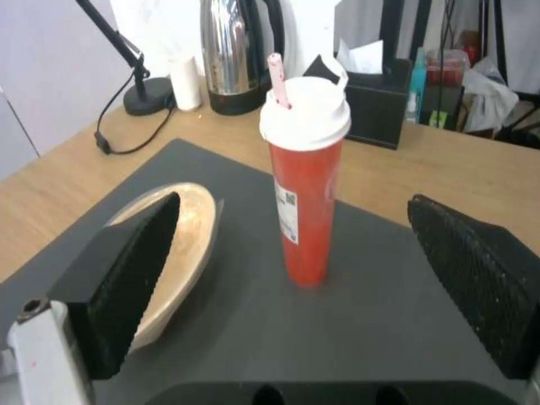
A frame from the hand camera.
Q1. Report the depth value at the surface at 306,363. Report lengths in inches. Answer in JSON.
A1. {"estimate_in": 12.0}

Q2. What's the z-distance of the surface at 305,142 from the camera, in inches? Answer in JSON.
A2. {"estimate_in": 9.4}

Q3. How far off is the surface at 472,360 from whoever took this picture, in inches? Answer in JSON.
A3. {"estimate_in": 11.5}

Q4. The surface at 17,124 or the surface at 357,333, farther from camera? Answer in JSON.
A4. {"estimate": "surface at 17,124"}

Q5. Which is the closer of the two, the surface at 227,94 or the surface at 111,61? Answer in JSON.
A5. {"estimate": "surface at 227,94"}

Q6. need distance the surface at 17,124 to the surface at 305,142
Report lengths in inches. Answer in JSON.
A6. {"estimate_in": 42.0}

